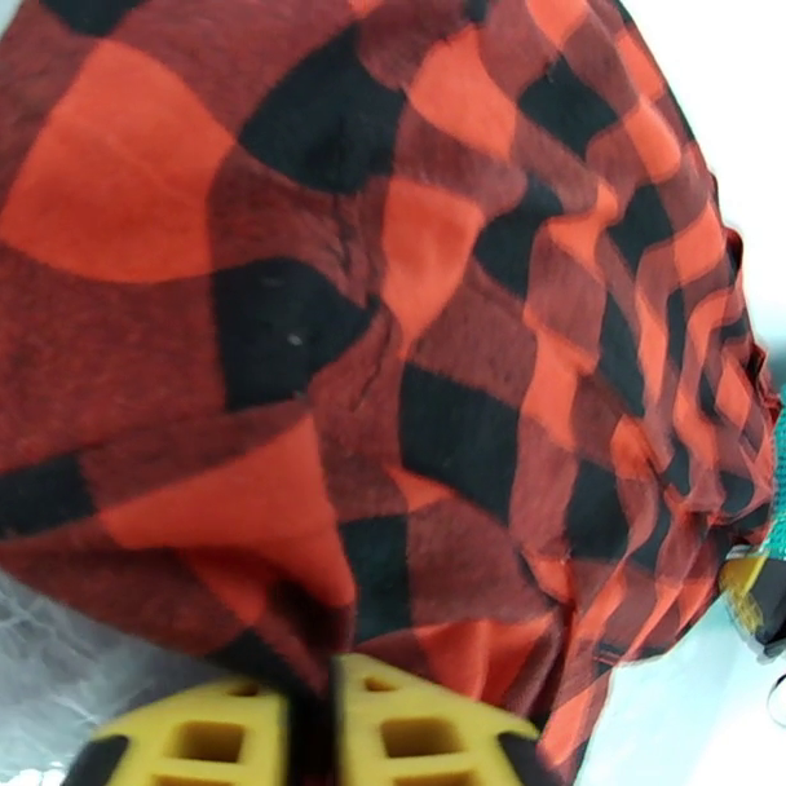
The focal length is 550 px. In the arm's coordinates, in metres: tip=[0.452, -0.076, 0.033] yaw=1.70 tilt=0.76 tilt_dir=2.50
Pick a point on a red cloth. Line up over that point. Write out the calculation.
Red cloth: at (344, 334)
Going straight down, the gripper lands at: (259, 630)
Error right in the picture ≈ 0.013 m
Error up in the picture ≈ 0.064 m
Picture right, in the arm's axes = (cos(yaw), sin(yaw)) = (cos(1.70), sin(1.70)) = (-0.129, 0.992)
Picture up, in the arm's axes = (-sin(yaw), cos(yaw)) = (-0.992, -0.129)
Move = error right × picture right + error up × picture up = 0.013 × (-0.129, 0.992) + 0.064 × (-0.992, -0.129) = (-0.065, 0.005) m
Target = tip + move = (0.452, -0.076) + (-0.065, 0.005) = (0.387, -0.071) m
Length of the move = √((-0.065)² + 0.005²) = 0.065 m
Lined up already (within 0.02 m)? 0.065 ≥ 0.02, so no
